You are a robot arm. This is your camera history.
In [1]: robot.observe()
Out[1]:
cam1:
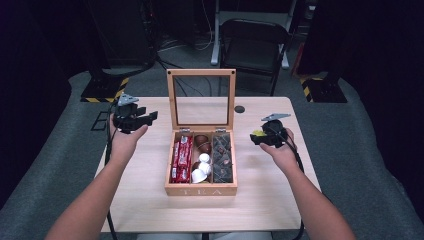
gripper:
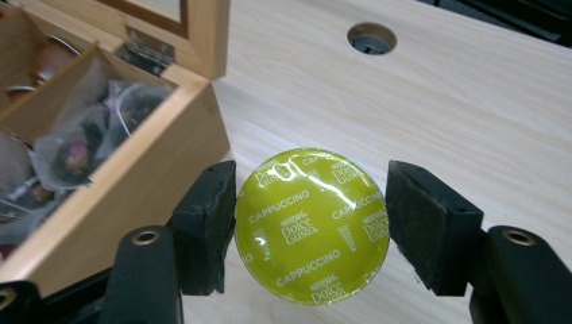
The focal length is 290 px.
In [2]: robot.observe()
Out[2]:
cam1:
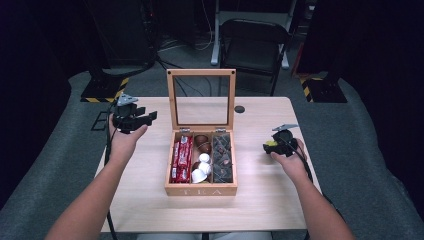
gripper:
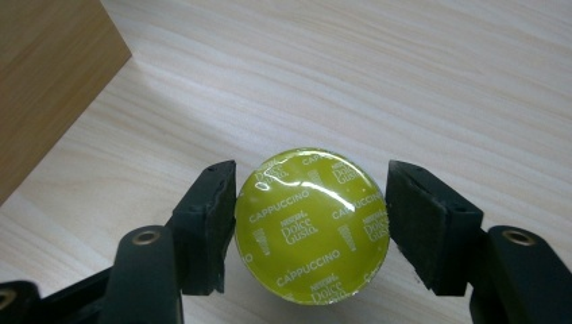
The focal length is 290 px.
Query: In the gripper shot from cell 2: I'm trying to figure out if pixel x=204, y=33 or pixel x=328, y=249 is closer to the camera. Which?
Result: Pixel x=328, y=249.
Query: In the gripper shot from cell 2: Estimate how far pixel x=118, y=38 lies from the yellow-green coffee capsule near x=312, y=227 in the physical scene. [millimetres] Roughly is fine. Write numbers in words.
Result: One hundred sixty-six millimetres.
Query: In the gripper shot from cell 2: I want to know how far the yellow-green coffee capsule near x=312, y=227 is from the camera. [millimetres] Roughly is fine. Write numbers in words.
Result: Eighty-four millimetres.
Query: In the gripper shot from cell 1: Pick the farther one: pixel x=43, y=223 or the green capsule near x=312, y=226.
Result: Pixel x=43, y=223.
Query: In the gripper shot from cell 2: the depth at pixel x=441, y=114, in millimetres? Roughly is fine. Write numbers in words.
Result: One hundred eighty millimetres.
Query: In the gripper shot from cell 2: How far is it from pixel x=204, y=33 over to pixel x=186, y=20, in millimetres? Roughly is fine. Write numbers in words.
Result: Seventeen millimetres.
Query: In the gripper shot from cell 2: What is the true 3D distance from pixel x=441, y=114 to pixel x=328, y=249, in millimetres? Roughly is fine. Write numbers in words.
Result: One hundred thirty-nine millimetres.
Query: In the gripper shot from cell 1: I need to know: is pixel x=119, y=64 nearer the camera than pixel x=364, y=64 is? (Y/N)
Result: Y.
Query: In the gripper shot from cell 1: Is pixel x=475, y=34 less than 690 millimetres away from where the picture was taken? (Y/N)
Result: Y.
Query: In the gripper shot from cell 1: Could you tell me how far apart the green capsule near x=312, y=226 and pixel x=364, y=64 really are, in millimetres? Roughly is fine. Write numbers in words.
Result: Two hundred thirty-four millimetres.
